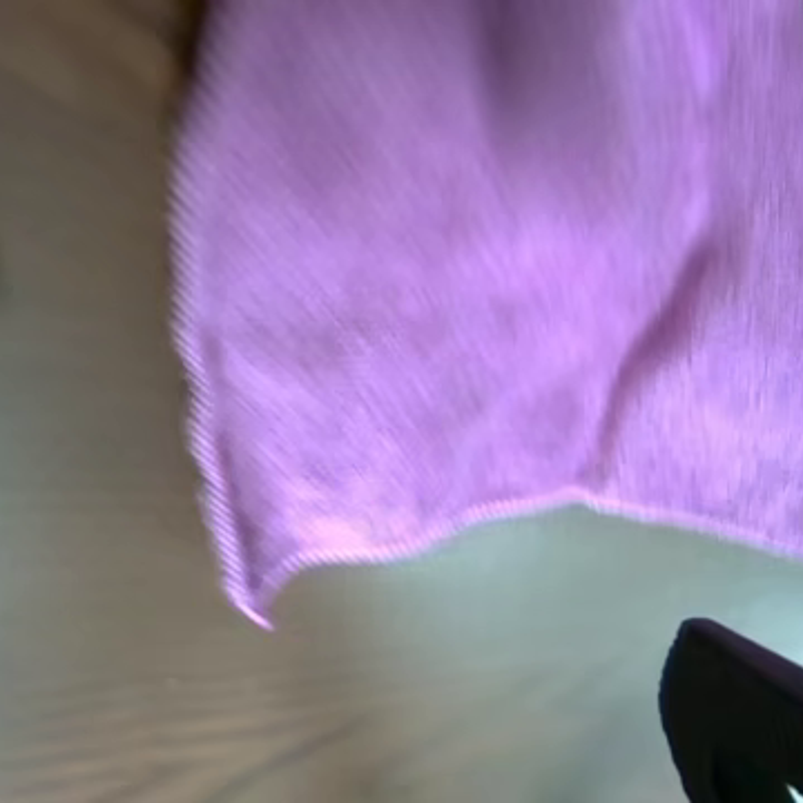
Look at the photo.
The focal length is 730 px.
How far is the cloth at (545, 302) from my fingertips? I'd put it at 14.1 centimetres.
